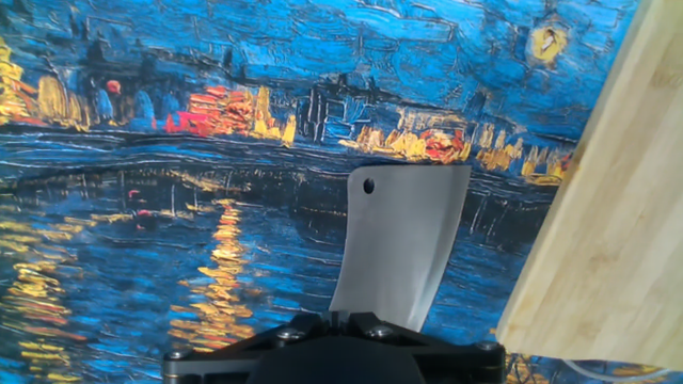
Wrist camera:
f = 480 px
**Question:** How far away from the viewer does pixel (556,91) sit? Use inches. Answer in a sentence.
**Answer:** From where the picture was taken, pixel (556,91) is about 12.3 in away.

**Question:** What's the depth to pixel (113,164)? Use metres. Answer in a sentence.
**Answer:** Pixel (113,164) appears at a camera distance of 0.322 m.

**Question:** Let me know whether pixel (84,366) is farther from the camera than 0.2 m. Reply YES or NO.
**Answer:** YES

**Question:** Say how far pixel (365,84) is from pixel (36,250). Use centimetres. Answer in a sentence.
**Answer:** A string stretched from pixel (365,84) to pixel (36,250) would measure 26.8 cm.

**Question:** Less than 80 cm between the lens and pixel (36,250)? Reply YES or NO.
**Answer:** YES

